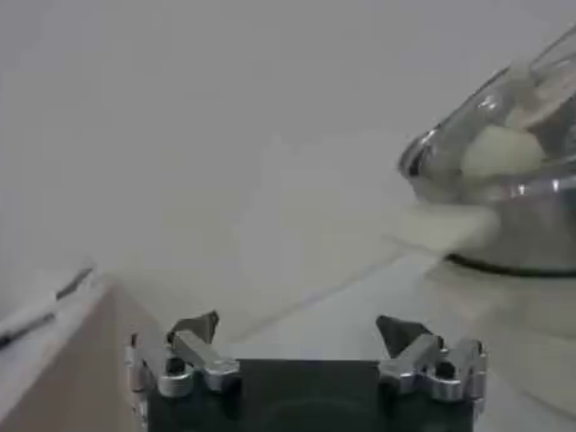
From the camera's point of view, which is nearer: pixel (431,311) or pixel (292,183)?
Pixel (431,311), by the look of it.
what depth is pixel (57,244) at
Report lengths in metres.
It's about 0.633 m away.
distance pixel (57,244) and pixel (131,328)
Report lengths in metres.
Roughly 0.181 m.
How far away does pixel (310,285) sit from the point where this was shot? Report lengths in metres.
I'd estimate 0.699 m.
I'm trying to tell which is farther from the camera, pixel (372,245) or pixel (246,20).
Pixel (372,245), by depth.
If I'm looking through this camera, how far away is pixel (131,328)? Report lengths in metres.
Somewhere near 0.684 m.
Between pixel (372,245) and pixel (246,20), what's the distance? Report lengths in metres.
It comes to 0.398 m.
